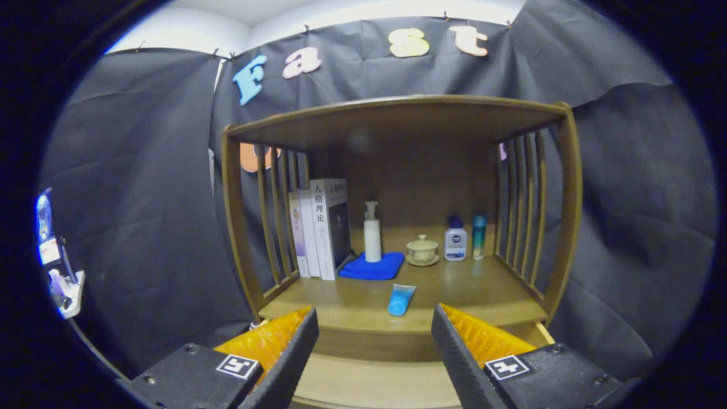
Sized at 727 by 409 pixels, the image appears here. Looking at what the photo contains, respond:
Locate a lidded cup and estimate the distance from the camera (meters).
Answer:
(422, 250), 0.527 meters

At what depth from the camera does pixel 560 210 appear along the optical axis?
69.8cm

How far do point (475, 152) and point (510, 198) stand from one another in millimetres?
174

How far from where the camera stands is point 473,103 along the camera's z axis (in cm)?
26.5

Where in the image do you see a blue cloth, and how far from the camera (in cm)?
[372, 267], 52.7 cm

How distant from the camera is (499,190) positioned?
532 mm

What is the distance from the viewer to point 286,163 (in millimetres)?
504

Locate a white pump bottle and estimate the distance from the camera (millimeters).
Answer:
[372,231], 569 millimeters

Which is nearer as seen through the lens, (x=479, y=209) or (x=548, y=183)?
(x=479, y=209)

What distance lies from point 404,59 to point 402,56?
29 mm

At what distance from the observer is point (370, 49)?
857 mm

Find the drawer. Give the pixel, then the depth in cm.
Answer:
(374, 387), 26.1 cm

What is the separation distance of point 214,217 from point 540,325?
4.334 feet

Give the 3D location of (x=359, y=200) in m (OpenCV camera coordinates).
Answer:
(-0.012, -0.011, 0.620)

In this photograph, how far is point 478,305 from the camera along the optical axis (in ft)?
1.08

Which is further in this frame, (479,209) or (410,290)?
(479,209)

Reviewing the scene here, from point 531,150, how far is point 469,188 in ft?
0.72

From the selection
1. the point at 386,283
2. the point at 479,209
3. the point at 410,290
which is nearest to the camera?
the point at 410,290

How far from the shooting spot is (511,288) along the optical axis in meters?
0.36

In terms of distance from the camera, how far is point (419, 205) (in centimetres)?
58.9

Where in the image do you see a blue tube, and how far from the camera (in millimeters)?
[400,299], 357 millimeters

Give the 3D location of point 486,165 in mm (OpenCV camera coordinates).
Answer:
(327, -124, 544)
